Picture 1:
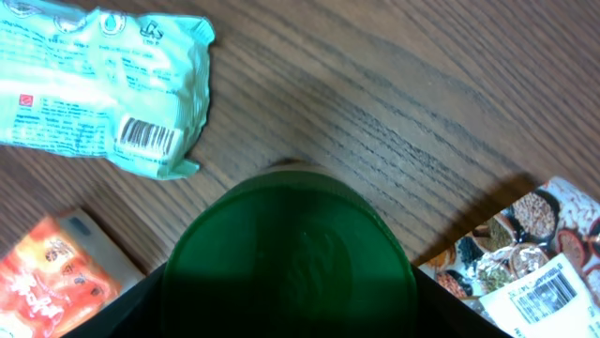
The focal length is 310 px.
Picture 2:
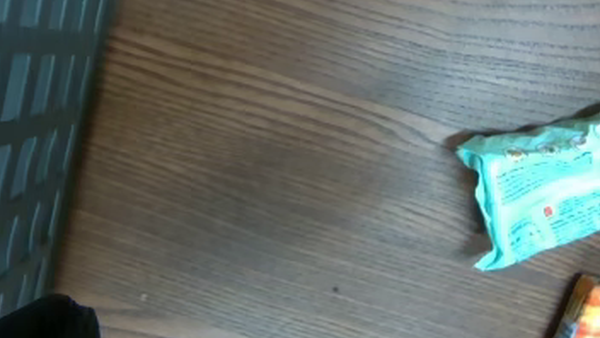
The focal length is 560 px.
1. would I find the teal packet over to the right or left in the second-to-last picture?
left
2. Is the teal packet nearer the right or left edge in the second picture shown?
right
